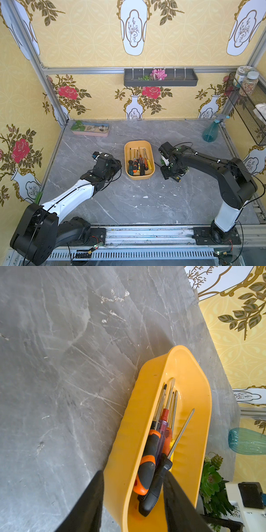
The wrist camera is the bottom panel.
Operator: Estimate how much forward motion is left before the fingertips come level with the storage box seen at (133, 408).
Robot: The storage box seen at (133, 408) is 11.2 centimeters ahead.
